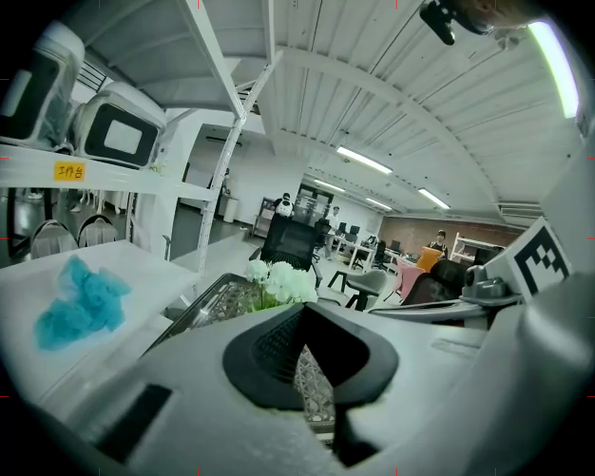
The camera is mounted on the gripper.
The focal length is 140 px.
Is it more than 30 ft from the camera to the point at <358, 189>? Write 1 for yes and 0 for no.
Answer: 0
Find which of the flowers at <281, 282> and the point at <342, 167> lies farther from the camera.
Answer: The point at <342, 167>
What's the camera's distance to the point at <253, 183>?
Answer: Approx. 13 ft
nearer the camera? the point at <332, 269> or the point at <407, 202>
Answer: The point at <332, 269>
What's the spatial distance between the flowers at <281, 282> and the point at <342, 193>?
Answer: Approx. 15 ft
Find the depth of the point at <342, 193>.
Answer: Approx. 14 ft
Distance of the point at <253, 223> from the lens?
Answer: Approx. 14 ft
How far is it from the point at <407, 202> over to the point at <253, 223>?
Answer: Approx. 17 ft
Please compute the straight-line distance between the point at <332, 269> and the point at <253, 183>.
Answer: Approx. 11 ft
